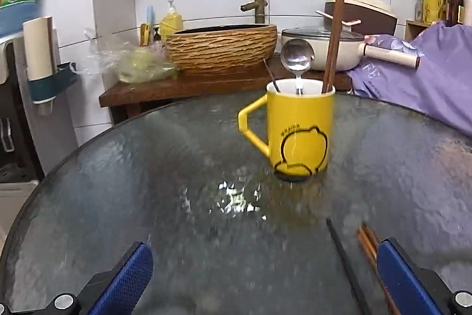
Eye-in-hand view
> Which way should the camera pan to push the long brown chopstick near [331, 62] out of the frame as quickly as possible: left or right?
left
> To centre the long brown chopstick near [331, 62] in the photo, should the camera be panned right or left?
right
